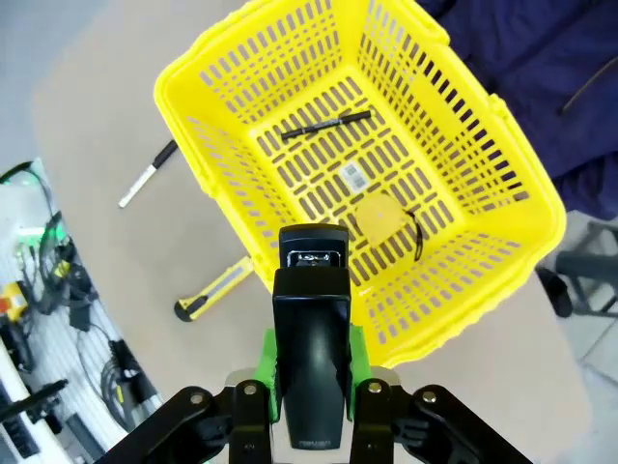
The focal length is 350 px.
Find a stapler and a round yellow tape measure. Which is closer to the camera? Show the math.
Stapler: pixel (311, 319), depth ≈ 11.4 cm
Round yellow tape measure: pixel (379, 215), depth ≈ 43.6 cm
Depths: 11.4 < 43.6
Closer to the camera: stapler
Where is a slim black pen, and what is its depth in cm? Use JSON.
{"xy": [326, 124], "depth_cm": 45.2}
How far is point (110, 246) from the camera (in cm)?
51.2
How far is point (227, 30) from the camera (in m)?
0.292
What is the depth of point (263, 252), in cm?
29.1
